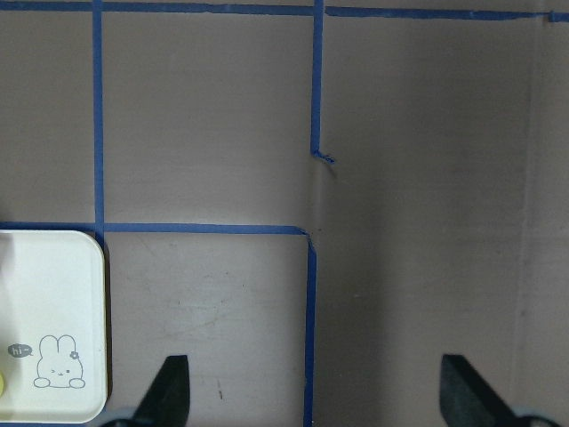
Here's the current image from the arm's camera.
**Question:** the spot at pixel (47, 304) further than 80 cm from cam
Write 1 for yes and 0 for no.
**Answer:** 0

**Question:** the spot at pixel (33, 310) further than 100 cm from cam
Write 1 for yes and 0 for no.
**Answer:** 0

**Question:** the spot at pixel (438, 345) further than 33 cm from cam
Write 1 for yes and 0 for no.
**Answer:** 1

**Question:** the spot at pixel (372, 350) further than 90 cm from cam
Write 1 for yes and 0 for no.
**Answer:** 0

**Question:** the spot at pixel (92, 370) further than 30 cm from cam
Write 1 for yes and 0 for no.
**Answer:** 1

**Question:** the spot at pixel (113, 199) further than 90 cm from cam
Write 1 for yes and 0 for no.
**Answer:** 0

